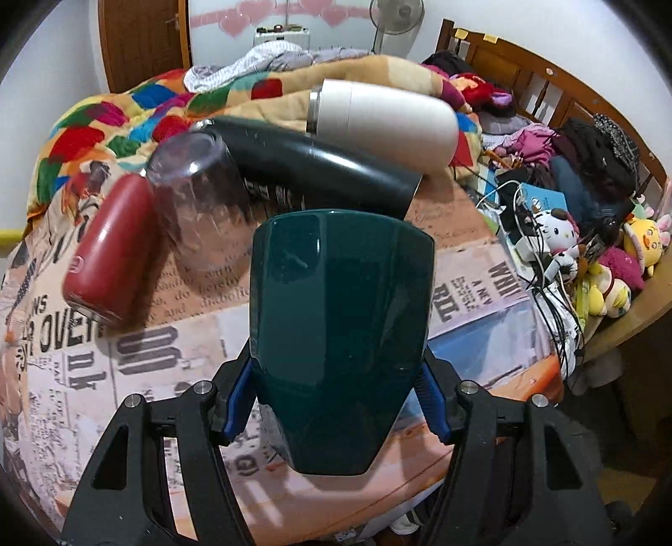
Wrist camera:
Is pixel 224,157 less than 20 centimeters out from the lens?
yes

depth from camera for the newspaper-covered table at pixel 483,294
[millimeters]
About 185 millimeters from the camera.

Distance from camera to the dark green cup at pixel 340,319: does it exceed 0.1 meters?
no

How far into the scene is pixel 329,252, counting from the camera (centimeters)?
Estimated at 7.1 centimeters.

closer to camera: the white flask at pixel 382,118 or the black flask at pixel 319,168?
That would be the black flask.

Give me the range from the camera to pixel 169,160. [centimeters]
Its depth is about 11.8 centimeters.

